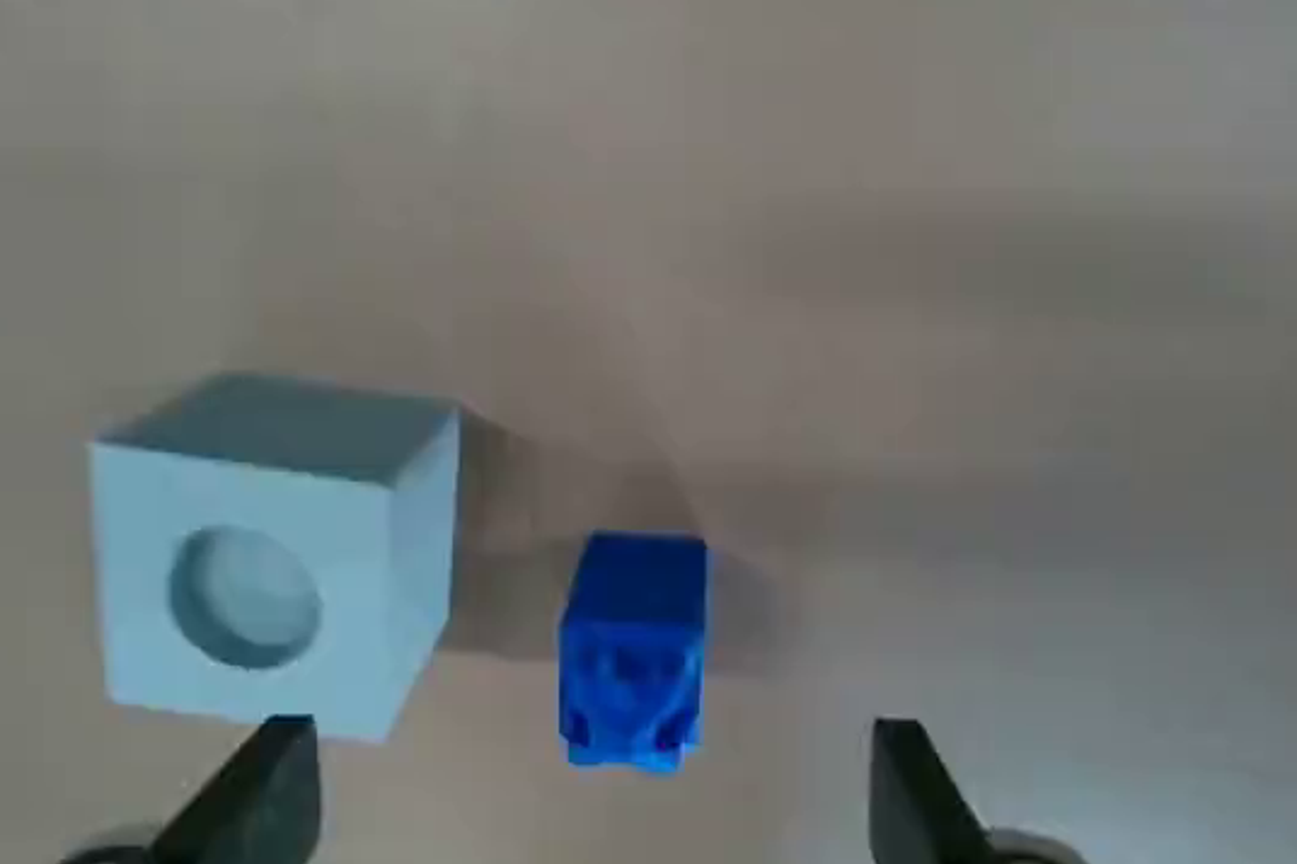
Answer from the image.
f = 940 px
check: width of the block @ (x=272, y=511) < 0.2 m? yes
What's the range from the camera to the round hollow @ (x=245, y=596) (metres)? It's 0.297 m away.
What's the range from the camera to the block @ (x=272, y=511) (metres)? Estimated at 0.276 m.
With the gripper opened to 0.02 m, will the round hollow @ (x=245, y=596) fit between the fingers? no
